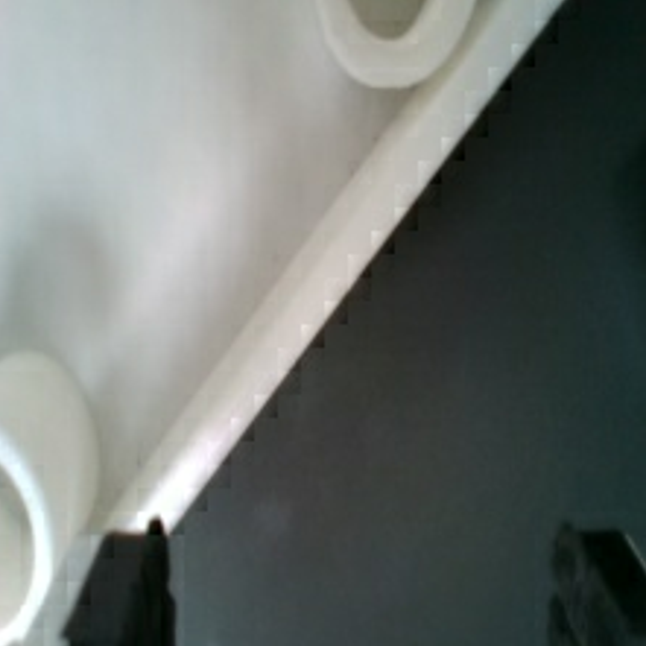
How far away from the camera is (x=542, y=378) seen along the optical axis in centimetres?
13.4

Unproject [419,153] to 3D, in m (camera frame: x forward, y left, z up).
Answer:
(0.104, -0.022, 0.022)

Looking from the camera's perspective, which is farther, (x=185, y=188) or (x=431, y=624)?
(x=431, y=624)

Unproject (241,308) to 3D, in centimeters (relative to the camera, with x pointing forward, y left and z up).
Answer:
(12.1, 2.1, 0.2)

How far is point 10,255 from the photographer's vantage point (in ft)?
0.38

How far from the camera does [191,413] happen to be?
0.398ft

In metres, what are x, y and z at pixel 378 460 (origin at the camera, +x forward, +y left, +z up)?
(0.134, -0.016, -0.023)

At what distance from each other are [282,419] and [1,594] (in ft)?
0.23

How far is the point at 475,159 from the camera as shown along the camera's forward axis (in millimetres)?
123

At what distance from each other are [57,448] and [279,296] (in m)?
0.05

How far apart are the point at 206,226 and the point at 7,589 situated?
0.07 metres

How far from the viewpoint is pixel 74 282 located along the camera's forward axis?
11.7 cm

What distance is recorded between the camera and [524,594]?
144 millimetres

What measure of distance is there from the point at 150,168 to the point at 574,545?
0.334 ft

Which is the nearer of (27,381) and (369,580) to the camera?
(27,381)

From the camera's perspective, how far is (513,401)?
13.4 centimetres

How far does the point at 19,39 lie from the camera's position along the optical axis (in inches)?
4.26

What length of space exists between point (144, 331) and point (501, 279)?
0.10 meters

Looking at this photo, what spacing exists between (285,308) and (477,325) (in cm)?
5.7

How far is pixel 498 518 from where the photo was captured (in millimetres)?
140
